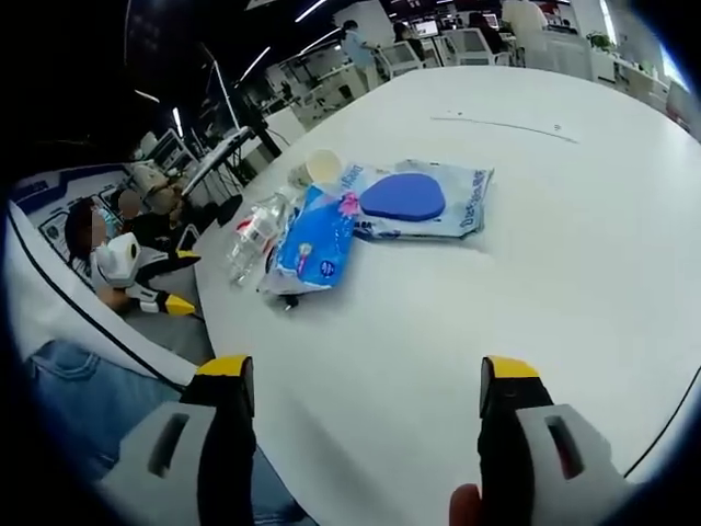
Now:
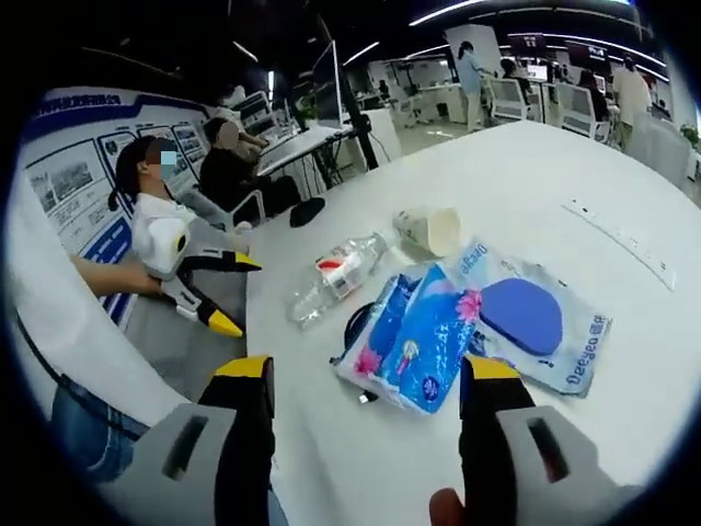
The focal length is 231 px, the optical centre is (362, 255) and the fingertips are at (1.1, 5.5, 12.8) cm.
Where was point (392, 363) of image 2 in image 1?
[291, 261]
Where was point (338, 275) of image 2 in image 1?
[252, 229]
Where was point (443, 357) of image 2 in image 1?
[335, 246]
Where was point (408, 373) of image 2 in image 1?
[307, 266]
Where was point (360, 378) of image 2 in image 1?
[275, 286]
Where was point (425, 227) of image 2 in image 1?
[305, 168]
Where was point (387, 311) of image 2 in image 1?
[288, 236]
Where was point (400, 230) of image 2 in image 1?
[293, 183]
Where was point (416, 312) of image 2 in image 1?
[304, 223]
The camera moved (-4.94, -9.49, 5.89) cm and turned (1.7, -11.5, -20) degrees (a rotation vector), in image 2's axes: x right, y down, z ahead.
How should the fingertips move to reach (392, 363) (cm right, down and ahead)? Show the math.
In image 1: (291, 261)
Lens distortion: too large to triangulate
Estimated depth ≈ 17.2 cm
Right of the camera ≈ 2.5 cm
Down from the camera ≈ 8.7 cm
From the fingertips = (right, down, depth) − fingertips = (2.5, 8.7, 17.2) − (1.1, 5.5, 12.8) = (1.4, 3.2, 4.4) cm
Between the fingers? no
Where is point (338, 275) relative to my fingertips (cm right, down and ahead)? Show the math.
In image 1: (252, 229)
Lens distortion: too large to triangulate
Estimated depth ≈ 27.9 cm
Right of the camera = (x − centre x) × depth ÷ focal length = (338 − 362) × 27.9 ÷ 231 = -2.9 cm
Down from the camera = (y − centre y) × depth ÷ focal length = (275 − 255) × 27.9 ÷ 231 = 2.4 cm
From the fingertips = (right, down, depth) − fingertips = (-2.9, 2.4, 27.9) − (1.1, 5.5, 12.8) = (-4.0, -3.1, 15.1) cm
Between the fingers? no
